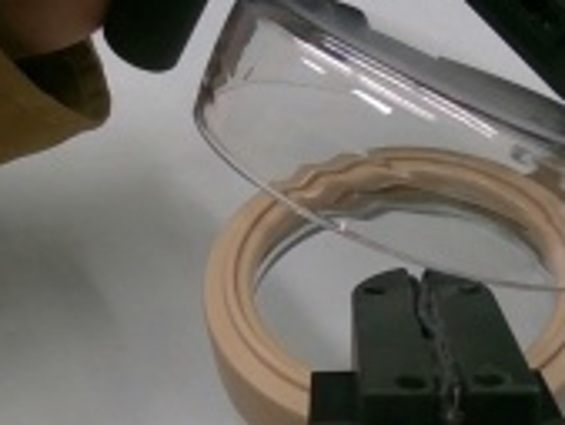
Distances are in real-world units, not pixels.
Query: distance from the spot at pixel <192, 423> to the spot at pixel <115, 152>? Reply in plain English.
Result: Looks like 156 mm.
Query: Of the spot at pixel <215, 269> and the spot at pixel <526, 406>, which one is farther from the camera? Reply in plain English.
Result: I'd go with the spot at pixel <215, 269>.
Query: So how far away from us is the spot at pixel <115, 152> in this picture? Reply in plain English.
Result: The camera is 343 mm from the spot at pixel <115, 152>.
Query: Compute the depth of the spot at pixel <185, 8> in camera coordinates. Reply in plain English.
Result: Roughly 211 mm.
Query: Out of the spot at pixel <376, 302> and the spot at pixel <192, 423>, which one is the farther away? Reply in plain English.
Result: The spot at pixel <192, 423> is further away.
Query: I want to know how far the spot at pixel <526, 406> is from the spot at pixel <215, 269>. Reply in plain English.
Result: The distance is about 85 mm.
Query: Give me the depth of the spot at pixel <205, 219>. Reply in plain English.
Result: It's roughly 301 mm from the lens.
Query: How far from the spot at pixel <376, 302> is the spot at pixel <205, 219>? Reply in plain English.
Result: Looks like 206 mm.
